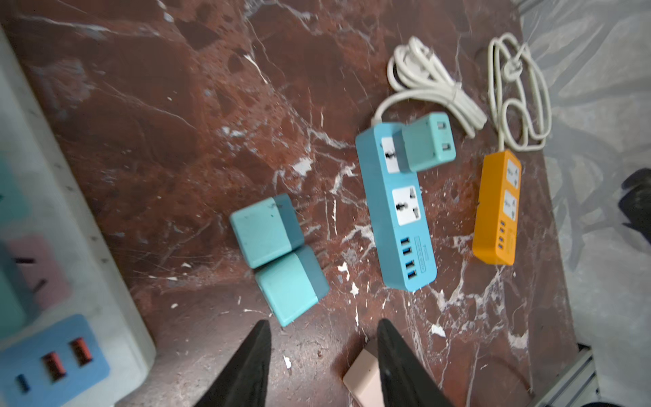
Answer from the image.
For the fingers to line up with the teal plug near (426, 140), the hand should shift nine centimetres right.
In the gripper's camera frame, the direction toward the teal plug near (426, 140) is up.
Depth aside, aligning with the white power strip near (59, 219) needs a move of thirteen centimetres left and three centimetres up.
The approach depth from the fingertips to the blue power strip near (398, 222) is about thirteen centimetres.
From the hand's current position, the blue power strip near (398, 222) is to the right.
The fingertips would draw level with the teal plug near (426, 140) after a forward move of fourteen centimetres.
The photo places the white power strip near (59, 219) at a depth of twelve centimetres.
